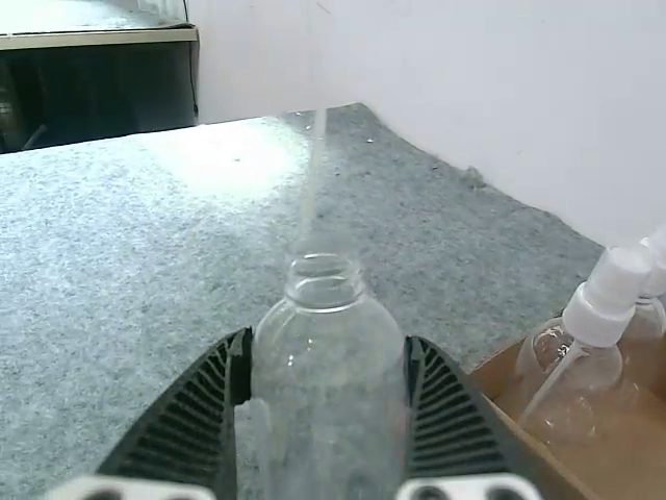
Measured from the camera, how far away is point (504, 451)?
83 mm

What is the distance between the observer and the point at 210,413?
0.098 metres

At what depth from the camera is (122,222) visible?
388 millimetres

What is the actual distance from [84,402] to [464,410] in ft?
0.783

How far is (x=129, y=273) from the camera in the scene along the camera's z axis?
0.340 m

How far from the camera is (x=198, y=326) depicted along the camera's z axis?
30.6cm

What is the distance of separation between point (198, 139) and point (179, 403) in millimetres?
464

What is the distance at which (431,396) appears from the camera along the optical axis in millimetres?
103

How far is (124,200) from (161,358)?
18.7cm

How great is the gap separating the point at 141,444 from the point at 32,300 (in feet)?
0.936

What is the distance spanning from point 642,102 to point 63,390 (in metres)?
0.512

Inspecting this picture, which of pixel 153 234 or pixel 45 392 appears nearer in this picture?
pixel 45 392

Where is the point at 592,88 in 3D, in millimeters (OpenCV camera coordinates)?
(246, -160, 464)

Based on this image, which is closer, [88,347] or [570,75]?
[88,347]

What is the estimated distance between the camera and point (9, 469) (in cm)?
22.8

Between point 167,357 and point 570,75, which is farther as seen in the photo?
point 570,75

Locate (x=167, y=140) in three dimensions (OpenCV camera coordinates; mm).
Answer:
(-189, -120, 508)

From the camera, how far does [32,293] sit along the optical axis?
1.046 ft

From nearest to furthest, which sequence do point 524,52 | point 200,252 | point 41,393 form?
point 41,393
point 200,252
point 524,52

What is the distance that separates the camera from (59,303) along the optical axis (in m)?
0.314

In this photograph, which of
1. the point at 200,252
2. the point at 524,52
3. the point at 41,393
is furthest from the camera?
the point at 524,52

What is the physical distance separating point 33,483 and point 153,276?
0.150 m

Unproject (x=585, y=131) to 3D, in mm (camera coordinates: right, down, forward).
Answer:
(249, -122, 484)
